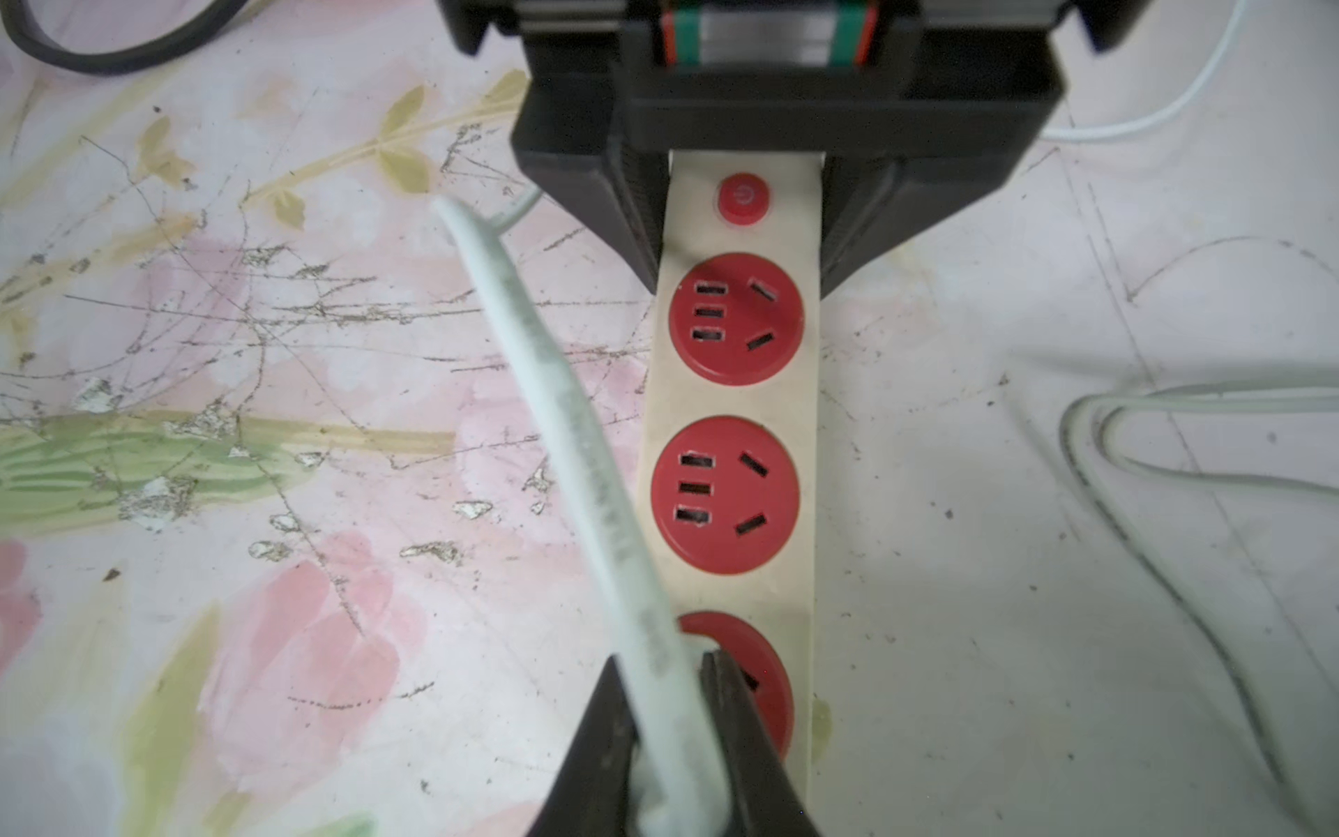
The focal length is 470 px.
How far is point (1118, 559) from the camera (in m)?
0.136
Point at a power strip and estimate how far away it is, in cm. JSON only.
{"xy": [722, 495], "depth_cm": 11.2}
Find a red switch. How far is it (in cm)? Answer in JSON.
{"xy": [746, 196], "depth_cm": 13.5}
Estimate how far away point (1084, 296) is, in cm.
15.5
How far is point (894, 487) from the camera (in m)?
0.146
